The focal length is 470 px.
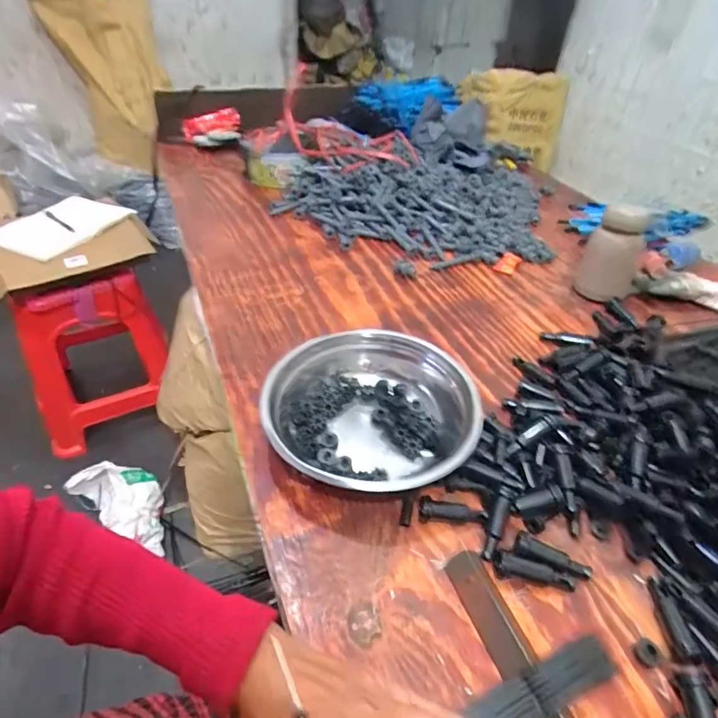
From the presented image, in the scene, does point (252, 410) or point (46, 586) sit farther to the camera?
point (252, 410)

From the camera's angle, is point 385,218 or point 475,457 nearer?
point 475,457

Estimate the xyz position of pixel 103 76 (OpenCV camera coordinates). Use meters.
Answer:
(-1.053, -1.164, 1.956)

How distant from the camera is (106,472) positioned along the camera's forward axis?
47.19 inches

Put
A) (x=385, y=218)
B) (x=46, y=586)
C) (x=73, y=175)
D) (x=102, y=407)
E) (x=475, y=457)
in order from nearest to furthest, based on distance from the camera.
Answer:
(x=46, y=586)
(x=475, y=457)
(x=385, y=218)
(x=102, y=407)
(x=73, y=175)

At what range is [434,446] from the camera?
521 millimetres

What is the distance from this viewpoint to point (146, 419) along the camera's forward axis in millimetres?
1534

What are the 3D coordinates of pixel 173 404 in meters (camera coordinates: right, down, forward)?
(-0.422, 0.104, 1.080)

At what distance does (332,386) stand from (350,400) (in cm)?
2.8

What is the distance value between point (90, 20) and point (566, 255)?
201.8cm

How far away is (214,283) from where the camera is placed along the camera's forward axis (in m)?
0.749

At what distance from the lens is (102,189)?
2168 millimetres

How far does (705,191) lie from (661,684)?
1886 mm

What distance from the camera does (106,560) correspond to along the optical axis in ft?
1.143

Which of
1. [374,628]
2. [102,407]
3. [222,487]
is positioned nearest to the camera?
[374,628]

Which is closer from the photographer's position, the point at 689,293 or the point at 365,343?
the point at 365,343

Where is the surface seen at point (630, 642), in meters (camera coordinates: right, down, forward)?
(0.223, 0.233, 0.389)

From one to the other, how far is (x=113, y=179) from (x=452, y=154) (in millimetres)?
1741

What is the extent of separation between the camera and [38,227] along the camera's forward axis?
4.121 ft

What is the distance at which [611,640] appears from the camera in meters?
0.372

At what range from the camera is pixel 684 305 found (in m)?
0.774

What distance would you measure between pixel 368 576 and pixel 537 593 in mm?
148

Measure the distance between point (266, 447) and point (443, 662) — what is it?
0.846ft
